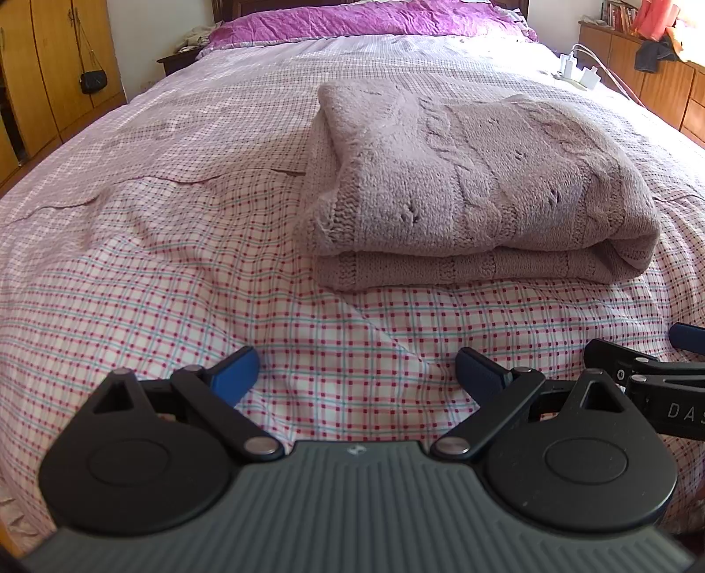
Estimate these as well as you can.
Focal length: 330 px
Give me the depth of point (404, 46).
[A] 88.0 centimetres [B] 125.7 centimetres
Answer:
A
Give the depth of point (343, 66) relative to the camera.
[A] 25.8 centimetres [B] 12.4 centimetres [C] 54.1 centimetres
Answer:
C
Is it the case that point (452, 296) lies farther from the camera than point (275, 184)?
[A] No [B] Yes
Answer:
A
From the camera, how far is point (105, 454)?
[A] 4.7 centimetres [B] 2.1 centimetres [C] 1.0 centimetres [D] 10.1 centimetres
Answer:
A
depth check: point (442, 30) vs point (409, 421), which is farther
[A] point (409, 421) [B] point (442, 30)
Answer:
B
